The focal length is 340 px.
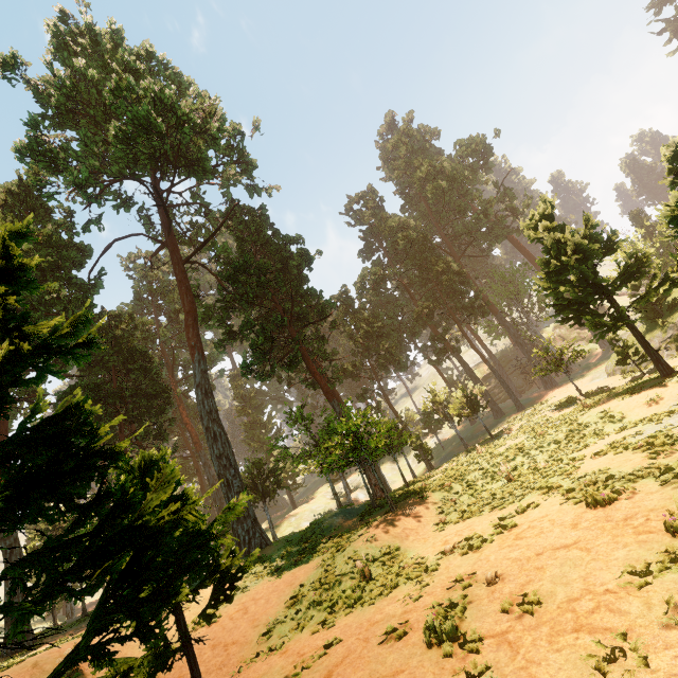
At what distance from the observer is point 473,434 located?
3881cm

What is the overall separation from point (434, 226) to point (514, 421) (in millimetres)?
28790

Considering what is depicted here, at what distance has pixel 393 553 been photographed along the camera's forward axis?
1255 cm

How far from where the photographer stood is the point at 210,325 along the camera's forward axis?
31594 mm

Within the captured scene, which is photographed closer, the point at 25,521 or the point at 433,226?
the point at 25,521

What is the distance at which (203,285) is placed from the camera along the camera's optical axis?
71312 mm

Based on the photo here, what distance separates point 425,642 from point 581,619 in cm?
283

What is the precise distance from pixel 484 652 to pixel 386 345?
33924 mm

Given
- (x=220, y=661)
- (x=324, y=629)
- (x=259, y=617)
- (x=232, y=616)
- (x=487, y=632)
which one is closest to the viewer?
(x=487, y=632)

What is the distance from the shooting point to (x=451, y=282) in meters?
40.4

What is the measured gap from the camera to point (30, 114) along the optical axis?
23.5 metres

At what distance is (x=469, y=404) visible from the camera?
3078cm

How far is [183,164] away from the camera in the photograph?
97.3 feet

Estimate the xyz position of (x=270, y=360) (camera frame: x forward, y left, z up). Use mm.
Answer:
(24203, 4878, -1551)

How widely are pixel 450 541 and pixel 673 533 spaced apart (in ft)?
21.1

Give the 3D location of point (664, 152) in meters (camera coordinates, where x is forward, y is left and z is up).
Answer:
(13.54, -13.01, 7.47)

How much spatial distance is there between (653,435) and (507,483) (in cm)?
558

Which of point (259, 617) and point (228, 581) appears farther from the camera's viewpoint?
point (259, 617)

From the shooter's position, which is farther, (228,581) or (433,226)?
(433,226)

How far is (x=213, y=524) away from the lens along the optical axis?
4414mm

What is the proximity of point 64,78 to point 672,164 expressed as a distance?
1467 inches

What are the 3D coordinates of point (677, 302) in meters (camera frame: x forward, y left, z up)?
(26.84, -26.80, 2.89)

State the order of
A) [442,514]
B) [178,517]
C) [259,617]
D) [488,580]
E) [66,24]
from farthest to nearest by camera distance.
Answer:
1. [66,24]
2. [442,514]
3. [259,617]
4. [488,580]
5. [178,517]
